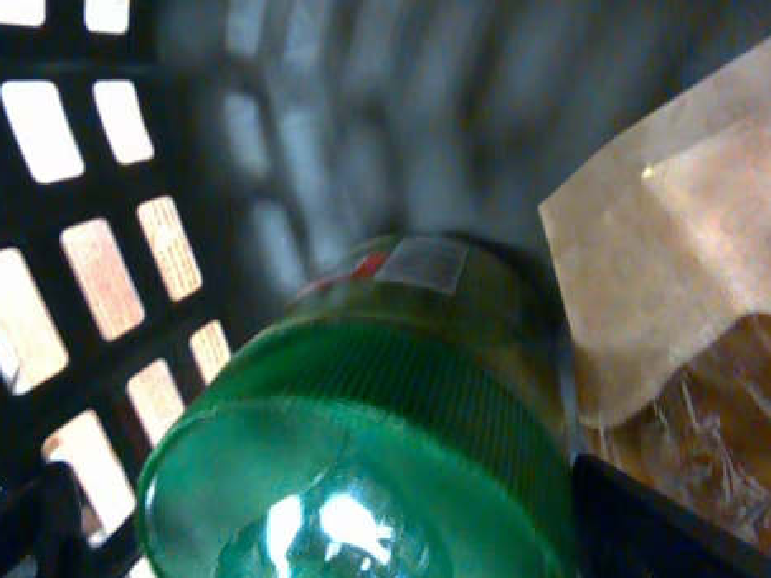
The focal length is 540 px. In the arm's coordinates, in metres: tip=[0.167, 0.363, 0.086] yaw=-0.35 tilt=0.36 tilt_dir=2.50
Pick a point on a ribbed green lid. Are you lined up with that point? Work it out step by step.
Ribbed green lid: pixel (359, 473)
Where the gripper would land: (320, 487)
Gap right in the image ≈ 0.012 m
Gap up in the image ≈ 0.020 m
Image right, in the arm's axes = (cos(yaw), sin(yaw)) = (cos(-0.35), sin(-0.35)) = (0.939, -0.343)
Image up, in the arm's axes = (-sin(yaw), cos(yaw)) = (0.343, 0.939)
Move = gap right · image right + gap up · image up = 0.012 · (0.939, -0.343) + 0.020 · (0.343, 0.939) = (0.018, 0.015) m
Goal = tip + move = (0.167, 0.363) + (0.018, 0.015) = (0.185, 0.378) m
Distance to move = √(0.018² + 0.015²) = 0.023 m
Lined up (within 0.02 m)? 0.023 ≥ 0.02, so no
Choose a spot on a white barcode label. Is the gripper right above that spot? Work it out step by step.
White barcode label: pixel (425, 263)
Where the gripper would land: (320, 487)
Gap right in the image ≈ 0.010 m
Gap up in the image ≈ 0.032 m
Image right, in the arm's axes = (cos(yaw), sin(yaw)) = (cos(-0.35), sin(-0.35)) = (0.939, -0.343)
Image up, in the arm's axes = (-sin(yaw), cos(yaw)) = (0.343, 0.939)
Move = gap right · image right + gap up · image up = 0.010 · (0.939, -0.343) + 0.032 · (0.343, 0.939) = (0.020, 0.027) m
Goal = tip + move = (0.167, 0.363) + (0.020, 0.027) = (0.187, 0.390) m
Distance to move = √(0.020² + 0.027²) = 0.034 m
Lined up (within 0.02 m)? 0.034 ≥ 0.02, so no
